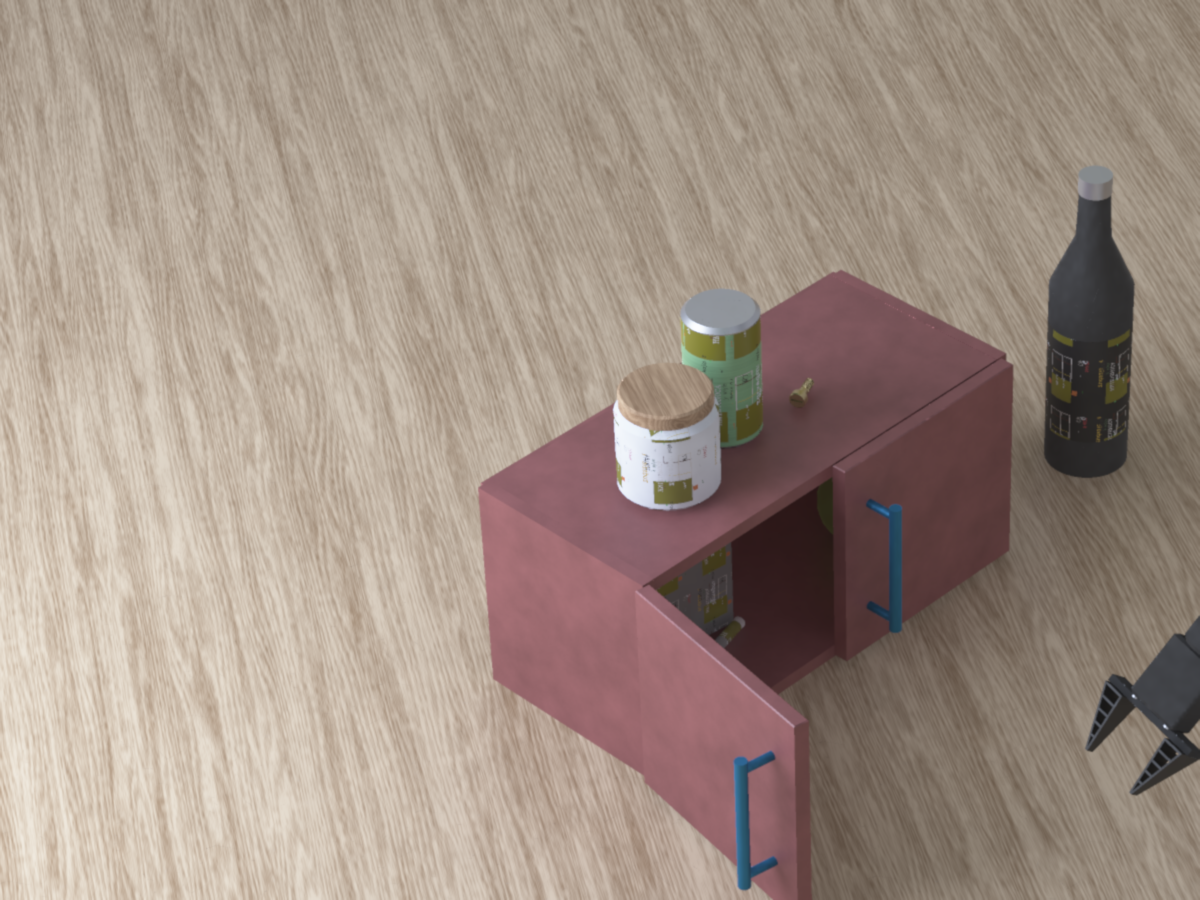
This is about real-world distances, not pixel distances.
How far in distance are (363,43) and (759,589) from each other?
107.8cm

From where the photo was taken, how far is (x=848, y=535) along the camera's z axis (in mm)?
3196

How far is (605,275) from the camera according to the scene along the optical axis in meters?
3.78

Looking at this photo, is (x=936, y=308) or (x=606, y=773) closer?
(x=606, y=773)

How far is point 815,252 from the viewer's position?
12.451ft

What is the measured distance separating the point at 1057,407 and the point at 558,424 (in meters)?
0.47

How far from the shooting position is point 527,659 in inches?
126.91

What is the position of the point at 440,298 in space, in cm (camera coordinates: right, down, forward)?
(-15.7, -14.9, 375.9)

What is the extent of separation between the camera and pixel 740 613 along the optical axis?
3.32m

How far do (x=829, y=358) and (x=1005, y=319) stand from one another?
1.459ft

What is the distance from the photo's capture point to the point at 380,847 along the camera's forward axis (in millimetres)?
3113

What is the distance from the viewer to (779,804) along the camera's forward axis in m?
2.96

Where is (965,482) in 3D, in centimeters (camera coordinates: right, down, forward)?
(31.5, 2.8, 329.1)

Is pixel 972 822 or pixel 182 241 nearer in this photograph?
pixel 972 822

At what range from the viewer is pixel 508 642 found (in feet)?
10.61

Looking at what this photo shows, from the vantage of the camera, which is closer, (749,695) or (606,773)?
(749,695)

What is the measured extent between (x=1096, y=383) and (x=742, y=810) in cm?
66.4
